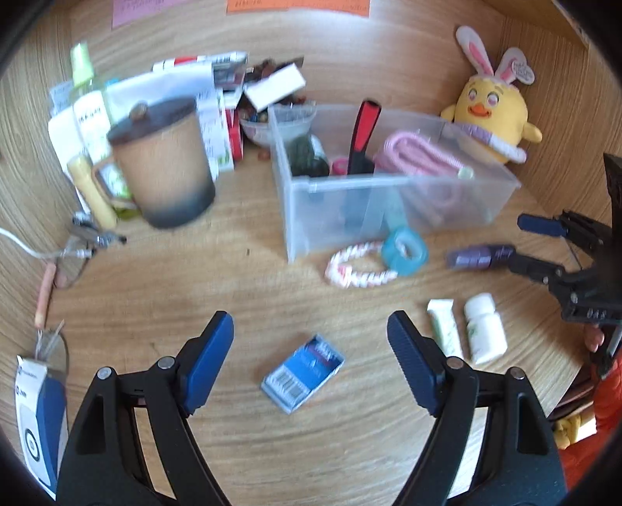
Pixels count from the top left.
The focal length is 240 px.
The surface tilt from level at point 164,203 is 90°.
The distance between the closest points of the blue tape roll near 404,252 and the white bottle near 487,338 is 0.05 meters.
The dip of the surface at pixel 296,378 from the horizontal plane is 0°.
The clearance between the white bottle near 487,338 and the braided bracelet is 0.06 meters.
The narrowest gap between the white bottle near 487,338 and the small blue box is 0.10 meters.
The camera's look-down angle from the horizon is 52°.
